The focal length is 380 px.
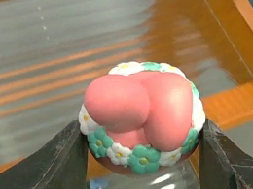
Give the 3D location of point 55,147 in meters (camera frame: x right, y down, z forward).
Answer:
(-0.021, 0.016, 0.114)

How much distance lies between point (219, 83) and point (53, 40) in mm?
102

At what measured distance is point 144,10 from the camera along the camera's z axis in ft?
0.808

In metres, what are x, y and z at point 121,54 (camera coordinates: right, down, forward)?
(-0.003, -0.024, 0.228)

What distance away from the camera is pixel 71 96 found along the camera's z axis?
0.689ft

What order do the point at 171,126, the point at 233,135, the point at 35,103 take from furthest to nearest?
1. the point at 233,135
2. the point at 35,103
3. the point at 171,126

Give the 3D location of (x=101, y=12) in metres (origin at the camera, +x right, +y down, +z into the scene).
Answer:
(-0.016, -0.052, 0.241)

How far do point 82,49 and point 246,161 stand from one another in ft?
0.478

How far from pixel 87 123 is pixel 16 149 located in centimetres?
7.7

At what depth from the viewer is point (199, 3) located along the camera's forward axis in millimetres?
253

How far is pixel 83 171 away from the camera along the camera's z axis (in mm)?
132

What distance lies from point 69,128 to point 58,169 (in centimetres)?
3.9

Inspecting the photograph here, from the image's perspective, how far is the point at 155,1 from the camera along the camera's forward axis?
0.250 metres

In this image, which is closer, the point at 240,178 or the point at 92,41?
the point at 240,178

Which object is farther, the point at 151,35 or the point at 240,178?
the point at 151,35

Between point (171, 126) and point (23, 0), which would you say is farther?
point (23, 0)

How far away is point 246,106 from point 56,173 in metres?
0.144

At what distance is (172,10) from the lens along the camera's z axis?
0.249 metres

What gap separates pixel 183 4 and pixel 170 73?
0.471 feet

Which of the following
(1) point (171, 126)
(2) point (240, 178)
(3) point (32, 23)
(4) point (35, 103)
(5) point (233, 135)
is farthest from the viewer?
(5) point (233, 135)

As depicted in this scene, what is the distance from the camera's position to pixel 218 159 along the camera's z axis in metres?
0.104

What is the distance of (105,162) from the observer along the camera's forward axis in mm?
129

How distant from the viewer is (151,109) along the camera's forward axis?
4.45 inches
